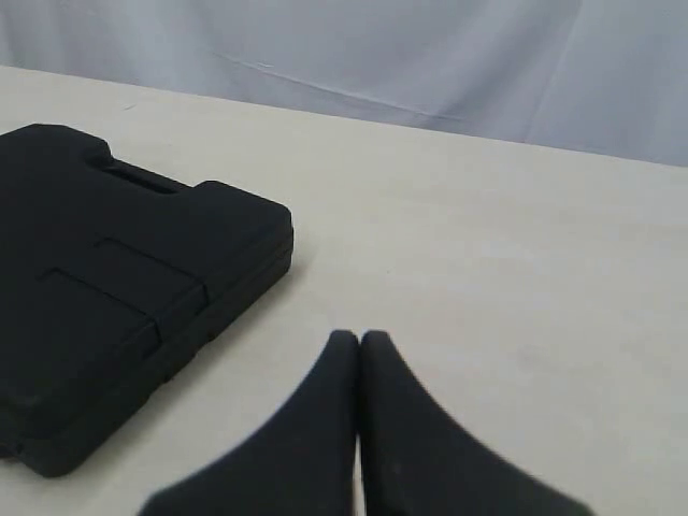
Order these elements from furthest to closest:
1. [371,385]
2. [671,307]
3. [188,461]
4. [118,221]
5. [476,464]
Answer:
[671,307]
[118,221]
[188,461]
[371,385]
[476,464]

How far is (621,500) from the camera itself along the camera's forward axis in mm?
284

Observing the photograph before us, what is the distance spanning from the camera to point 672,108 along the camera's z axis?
921 mm

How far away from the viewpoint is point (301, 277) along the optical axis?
411mm

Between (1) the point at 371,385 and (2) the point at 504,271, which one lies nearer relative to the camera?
(1) the point at 371,385

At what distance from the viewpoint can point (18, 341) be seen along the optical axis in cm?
26.7

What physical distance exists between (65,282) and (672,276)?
463mm

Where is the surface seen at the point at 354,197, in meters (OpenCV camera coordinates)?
(0.011, -0.039, 0.520)

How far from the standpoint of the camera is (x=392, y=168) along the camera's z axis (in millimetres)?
579

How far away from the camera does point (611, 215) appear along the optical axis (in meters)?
0.532

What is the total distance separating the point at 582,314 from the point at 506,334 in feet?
0.230

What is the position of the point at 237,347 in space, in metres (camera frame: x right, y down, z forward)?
(-0.069, 0.073, 0.348)

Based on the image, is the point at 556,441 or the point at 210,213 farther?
the point at 210,213

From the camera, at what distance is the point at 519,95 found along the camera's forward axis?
1015mm

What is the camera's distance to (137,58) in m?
1.010

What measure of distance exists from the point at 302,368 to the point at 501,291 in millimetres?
175

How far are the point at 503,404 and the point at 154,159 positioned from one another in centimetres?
41.2

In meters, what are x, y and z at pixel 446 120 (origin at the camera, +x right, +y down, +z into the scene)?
(0.211, -0.236, 1.080)

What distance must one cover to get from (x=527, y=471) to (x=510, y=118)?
0.867 meters

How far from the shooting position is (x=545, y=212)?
0.526m

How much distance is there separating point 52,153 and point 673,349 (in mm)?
495

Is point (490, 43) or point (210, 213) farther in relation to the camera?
point (490, 43)

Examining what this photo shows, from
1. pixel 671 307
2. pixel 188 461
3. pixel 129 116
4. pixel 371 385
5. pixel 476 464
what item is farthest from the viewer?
pixel 129 116
